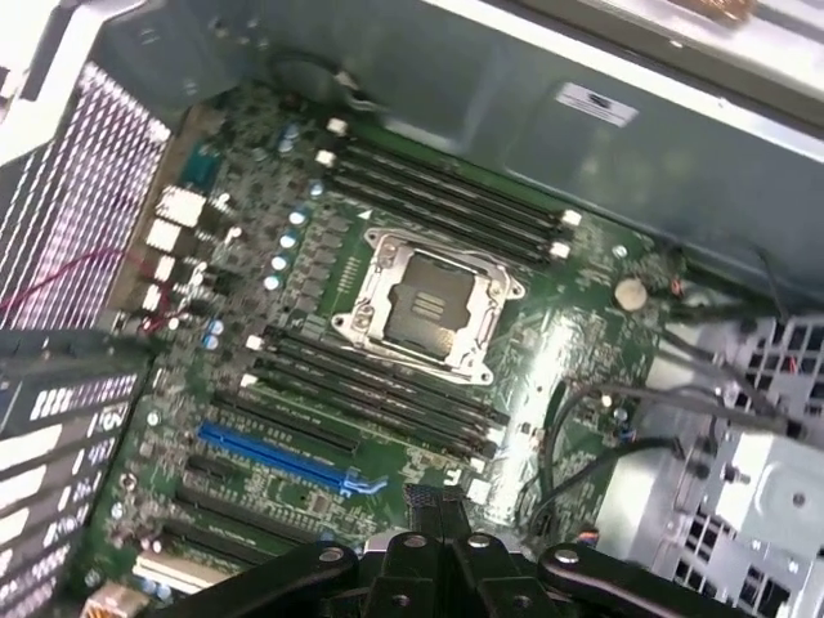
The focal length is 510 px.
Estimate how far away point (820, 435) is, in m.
0.259
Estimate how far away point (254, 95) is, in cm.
31.0
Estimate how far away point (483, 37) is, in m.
0.184
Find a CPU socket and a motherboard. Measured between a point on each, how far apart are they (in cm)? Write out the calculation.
CPU socket: at (430, 301), depth ≈ 30.9 cm
Motherboard: at (376, 312), depth ≈ 30.1 cm
Offset in the image plane ≈ 3.3 cm
Depth offset = 30.9 − 30.1 = 0.8 cm
Total distance = √(offset in the image plane² + depth offset²) = √(3.3² + 0.8²) = 3.4 cm
